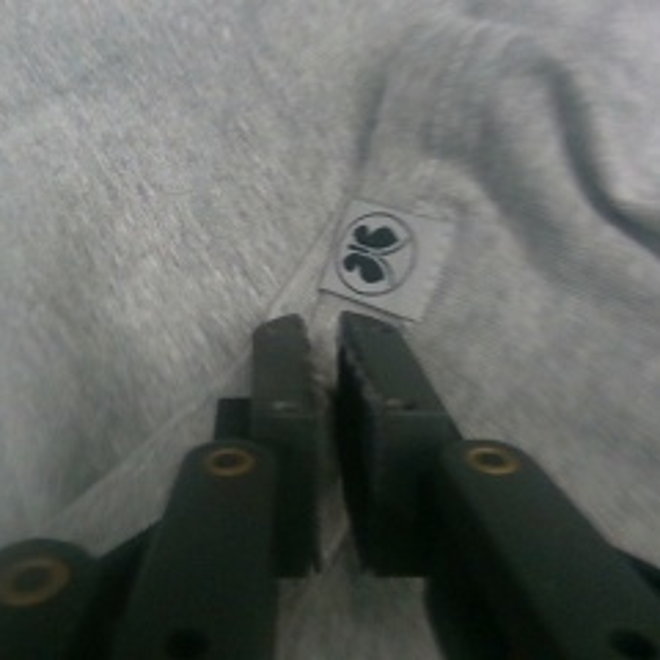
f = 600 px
How far away does the small sewn label sit from the point where this was shot? Answer in a sentence.
Looking through the camera, the small sewn label is about 12.3 cm away.
open gripper how much for the small sewn label? Answer in a sentence.
To grasp the small sewn label, the gripper must open about 2.1 cm.
please estimate depth for the grey cloth
Answer in a sentence.
The grey cloth appears at a camera distance of 13.7 cm.
